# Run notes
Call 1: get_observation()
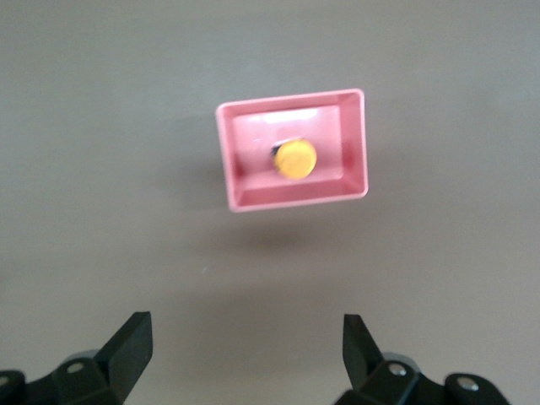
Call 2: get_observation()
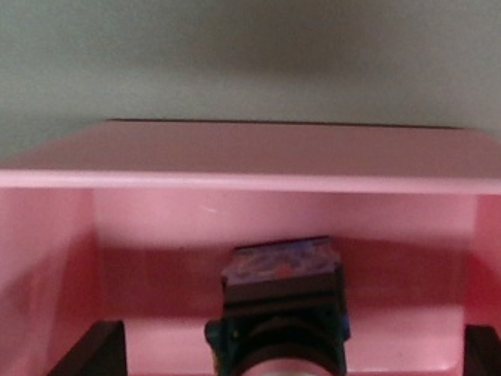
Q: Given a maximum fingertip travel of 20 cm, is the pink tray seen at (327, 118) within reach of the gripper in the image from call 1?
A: no
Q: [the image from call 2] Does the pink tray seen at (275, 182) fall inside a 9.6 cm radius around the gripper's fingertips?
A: yes
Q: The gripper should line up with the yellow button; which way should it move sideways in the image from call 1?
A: right
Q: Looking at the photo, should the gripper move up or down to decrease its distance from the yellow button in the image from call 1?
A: up
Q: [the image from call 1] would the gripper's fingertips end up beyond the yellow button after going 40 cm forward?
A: yes
